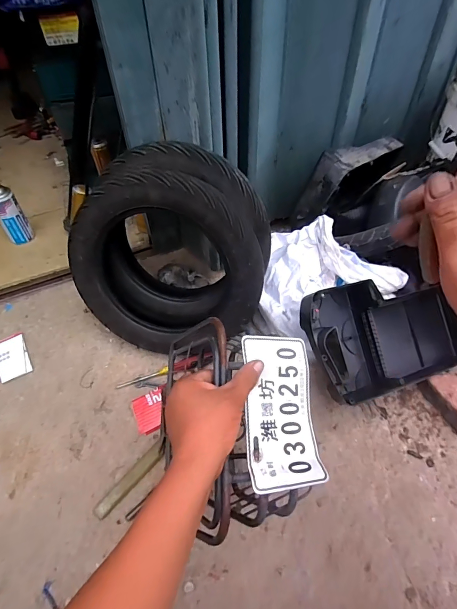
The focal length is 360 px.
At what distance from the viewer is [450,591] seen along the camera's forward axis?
56.0cm

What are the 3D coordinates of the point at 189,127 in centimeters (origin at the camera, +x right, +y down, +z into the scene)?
(-7.4, -33.6, 67.8)

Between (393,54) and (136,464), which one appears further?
(393,54)

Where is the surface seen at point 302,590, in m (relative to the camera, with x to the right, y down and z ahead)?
(0.117, 0.452, 0.565)

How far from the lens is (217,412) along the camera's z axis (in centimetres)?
37.7

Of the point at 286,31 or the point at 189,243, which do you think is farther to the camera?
the point at 189,243

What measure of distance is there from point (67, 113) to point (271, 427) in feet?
3.176

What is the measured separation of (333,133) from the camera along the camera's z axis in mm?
861

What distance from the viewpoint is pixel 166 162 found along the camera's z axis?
62.0 centimetres

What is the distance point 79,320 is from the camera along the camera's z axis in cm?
83.5

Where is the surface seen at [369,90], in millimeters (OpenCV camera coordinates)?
(365, -553, 922)

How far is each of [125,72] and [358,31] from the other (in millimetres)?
473

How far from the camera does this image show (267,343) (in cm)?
46.2

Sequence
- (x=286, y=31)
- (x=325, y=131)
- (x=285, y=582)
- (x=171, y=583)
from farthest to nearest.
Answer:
(x=325, y=131) > (x=286, y=31) > (x=285, y=582) > (x=171, y=583)

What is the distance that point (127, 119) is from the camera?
0.708m

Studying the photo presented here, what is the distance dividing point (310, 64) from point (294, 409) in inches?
28.59

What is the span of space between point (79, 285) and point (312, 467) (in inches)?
21.77

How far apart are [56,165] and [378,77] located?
42.96 inches

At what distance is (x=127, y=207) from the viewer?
2.045 ft

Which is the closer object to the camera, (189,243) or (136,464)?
(136,464)

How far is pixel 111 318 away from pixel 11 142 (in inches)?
44.52

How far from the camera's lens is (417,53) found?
2.907ft

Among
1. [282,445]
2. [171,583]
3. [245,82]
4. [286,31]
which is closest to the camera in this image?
[171,583]
